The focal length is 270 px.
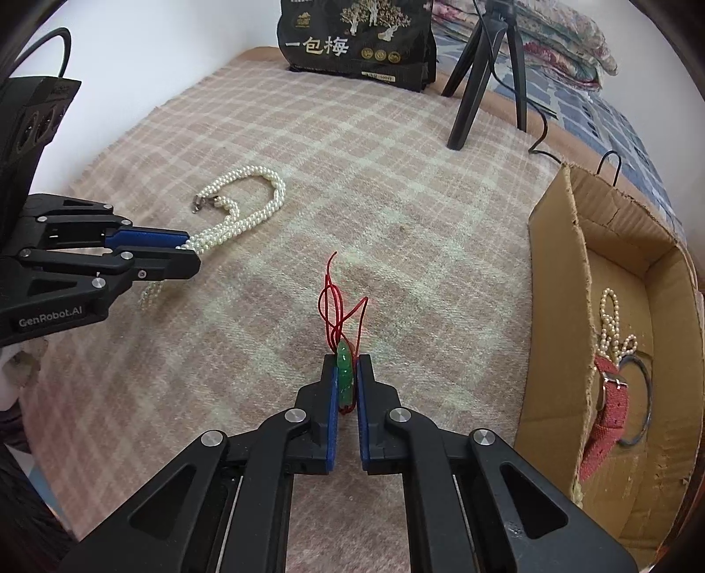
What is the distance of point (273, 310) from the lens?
14.6 centimetres

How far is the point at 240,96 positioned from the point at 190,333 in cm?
32.6

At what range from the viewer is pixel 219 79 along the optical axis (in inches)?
12.98

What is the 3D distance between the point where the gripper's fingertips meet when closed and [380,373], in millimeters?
16

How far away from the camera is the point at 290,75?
11.87 inches

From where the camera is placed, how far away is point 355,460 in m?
0.112

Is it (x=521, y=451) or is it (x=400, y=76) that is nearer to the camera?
(x=521, y=451)

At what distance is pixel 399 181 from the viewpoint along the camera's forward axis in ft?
0.613

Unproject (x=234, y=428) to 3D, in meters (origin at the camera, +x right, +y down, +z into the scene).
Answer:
(-0.058, 0.070, 0.120)

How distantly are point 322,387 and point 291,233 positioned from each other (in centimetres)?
10.8

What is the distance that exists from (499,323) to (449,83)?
1.017 ft

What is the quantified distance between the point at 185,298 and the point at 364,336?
11.5 cm

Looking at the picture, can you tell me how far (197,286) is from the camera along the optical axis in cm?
15.6

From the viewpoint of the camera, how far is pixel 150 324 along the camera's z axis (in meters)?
0.146

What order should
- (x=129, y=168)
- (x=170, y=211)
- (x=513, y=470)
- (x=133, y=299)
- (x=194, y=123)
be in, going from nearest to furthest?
(x=513, y=470) → (x=133, y=299) → (x=170, y=211) → (x=129, y=168) → (x=194, y=123)

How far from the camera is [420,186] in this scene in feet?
0.605

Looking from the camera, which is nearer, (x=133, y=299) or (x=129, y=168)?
(x=133, y=299)

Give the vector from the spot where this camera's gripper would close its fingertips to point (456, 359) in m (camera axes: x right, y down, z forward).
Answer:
(0.056, -0.002, 0.001)

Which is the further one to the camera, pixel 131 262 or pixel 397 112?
pixel 397 112

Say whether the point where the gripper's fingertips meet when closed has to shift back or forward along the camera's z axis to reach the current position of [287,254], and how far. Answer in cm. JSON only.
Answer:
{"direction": "forward", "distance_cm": 3.3}

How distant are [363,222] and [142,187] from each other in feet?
0.770

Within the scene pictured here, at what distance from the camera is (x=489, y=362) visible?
0.421 feet

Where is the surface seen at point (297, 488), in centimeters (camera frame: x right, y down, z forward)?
(-2.4, 9.6, 10.6)

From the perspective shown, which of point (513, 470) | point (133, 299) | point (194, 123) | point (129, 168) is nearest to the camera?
point (513, 470)

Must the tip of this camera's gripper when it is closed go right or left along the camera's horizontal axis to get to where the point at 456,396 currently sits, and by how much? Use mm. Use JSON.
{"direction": "right", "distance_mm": 54}

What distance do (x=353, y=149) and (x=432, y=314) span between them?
0.153m

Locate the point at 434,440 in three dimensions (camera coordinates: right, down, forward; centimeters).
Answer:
(2.5, 4.1, 6.5)
